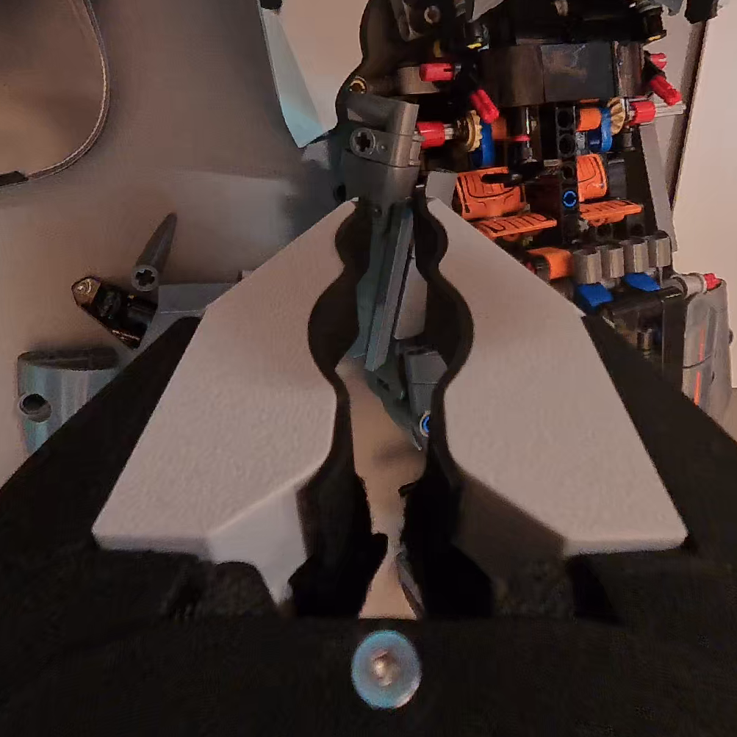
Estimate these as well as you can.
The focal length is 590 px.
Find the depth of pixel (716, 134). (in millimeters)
Roughly 223 millimeters from the viewpoint.
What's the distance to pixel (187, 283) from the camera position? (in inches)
About 6.6 inches.
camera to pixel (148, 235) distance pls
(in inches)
Its depth is about 6.6 inches.
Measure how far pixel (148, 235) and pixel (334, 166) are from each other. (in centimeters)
My estimate is 5.9 centimeters.
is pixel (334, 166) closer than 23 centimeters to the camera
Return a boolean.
True
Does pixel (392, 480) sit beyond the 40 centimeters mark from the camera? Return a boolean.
False
